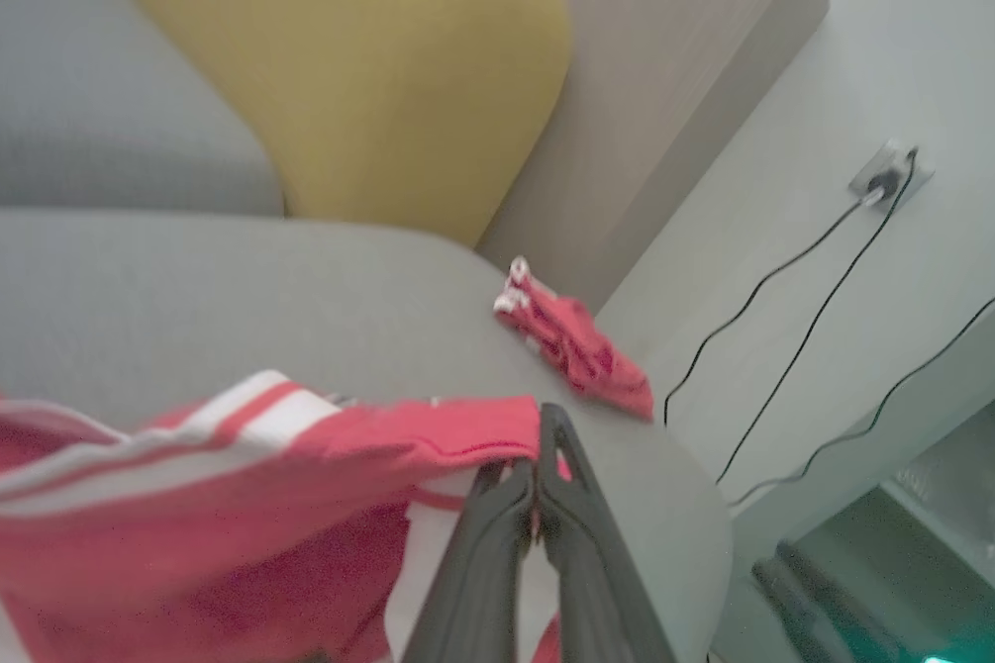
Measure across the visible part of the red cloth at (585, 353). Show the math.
Actual size ≈ 20.8 cm
Edge pixels: (506, 280), (651, 414)
Apparent size = √((651 − 506)² + (414 − 280)²) = 197 px
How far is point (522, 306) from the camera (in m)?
0.471
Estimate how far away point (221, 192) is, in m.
0.529
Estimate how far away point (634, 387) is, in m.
0.486
